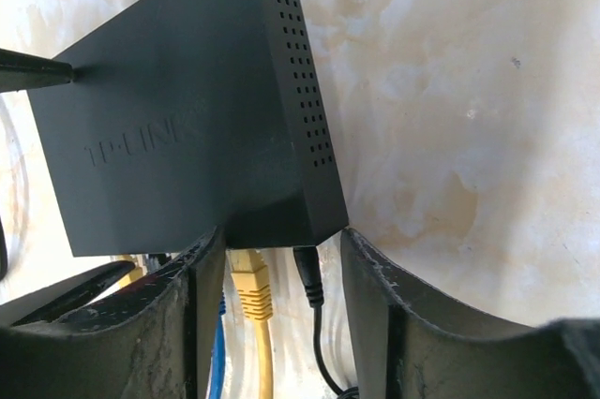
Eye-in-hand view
> What depth would a depth sensor at the camera report for the round black plug at <307, 268> in centimetres? Digits only.
14.4
> If I wanted my jaws lined up with the yellow plug at <250, 285>, how far would I slide sideways in centimetres? Digits only. Positive means left.
+1.3
> For the round black plug at <307, 268>, what's the left/right correction for the gripper in centimetres? Digits only. Positive means left.
-0.9
